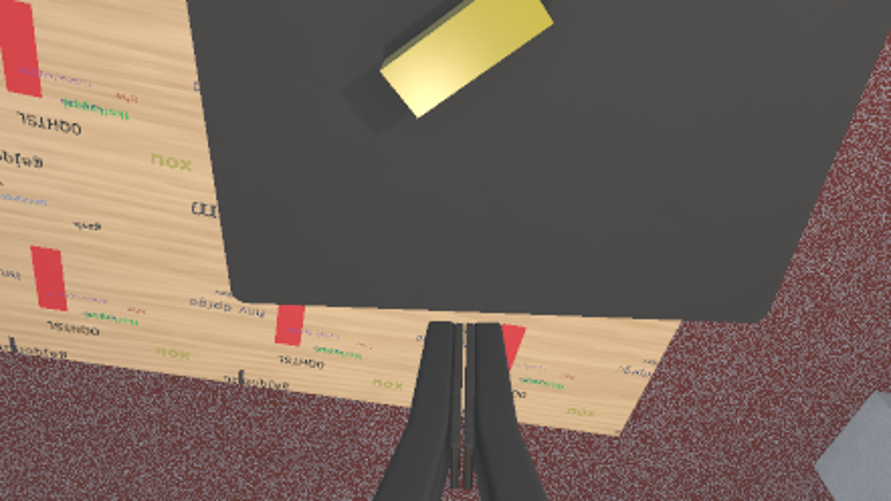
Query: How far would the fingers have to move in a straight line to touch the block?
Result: about 267 millimeters
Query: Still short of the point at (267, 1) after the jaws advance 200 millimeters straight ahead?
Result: yes
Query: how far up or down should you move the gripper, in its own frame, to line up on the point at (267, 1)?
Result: 25 millimeters up
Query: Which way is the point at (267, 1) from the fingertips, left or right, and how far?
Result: 138 millimeters to the left
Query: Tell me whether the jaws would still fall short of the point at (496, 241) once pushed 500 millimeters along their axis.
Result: no
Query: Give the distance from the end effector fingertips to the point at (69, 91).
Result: about 406 millimeters
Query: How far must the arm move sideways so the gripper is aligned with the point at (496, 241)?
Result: 21 millimeters to the right
